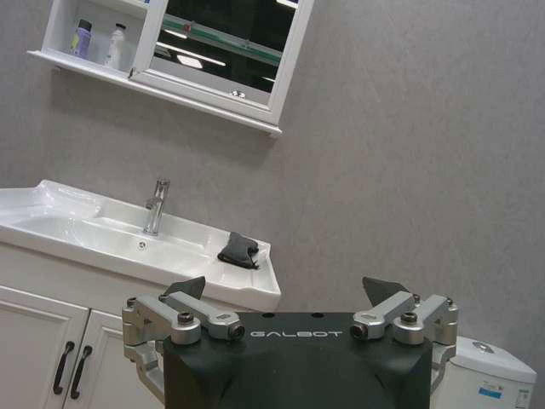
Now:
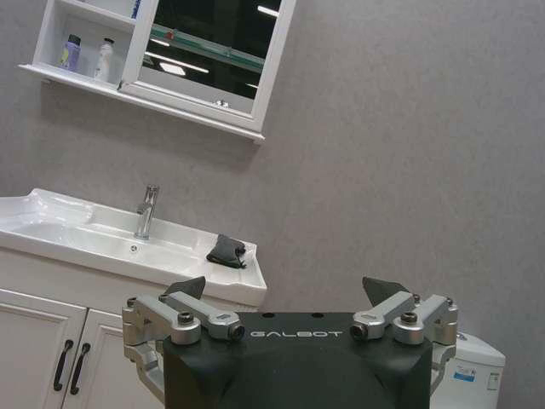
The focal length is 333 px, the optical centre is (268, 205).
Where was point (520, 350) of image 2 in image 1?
out of view
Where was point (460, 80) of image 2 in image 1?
[495, 72]
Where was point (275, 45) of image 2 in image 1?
[295, 32]
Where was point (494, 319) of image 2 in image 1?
[523, 330]
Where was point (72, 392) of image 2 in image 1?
[73, 396]
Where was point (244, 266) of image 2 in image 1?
[257, 266]
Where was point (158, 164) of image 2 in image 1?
[170, 157]
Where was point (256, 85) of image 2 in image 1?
[274, 78]
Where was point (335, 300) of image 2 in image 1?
[352, 304]
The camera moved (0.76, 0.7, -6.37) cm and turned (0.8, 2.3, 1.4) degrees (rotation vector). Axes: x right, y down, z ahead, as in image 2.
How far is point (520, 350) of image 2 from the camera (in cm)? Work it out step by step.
Match in image 1: out of view, so can't triangulate
Depth by eye: about 138.2 cm
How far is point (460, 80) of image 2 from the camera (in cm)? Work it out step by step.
Match in image 1: (495, 72)
Lens distortion: small
With the camera's turn undone = (495, 72) rotated by (-0.8, -2.3, -1.4) degrees = (472, 76)
Shift in x = 472 - 460 = 12 px
Pixels from centre = 472 - 268 = 204 px
Depth = (focal length * move right - pixels from centre * move ahead) / shift = (333 * 0.76 - 204 * (-6.37)) / 12 = (253.08 - (-1299.48)) / 12 = 1552.56 / 12 = 129.4 cm
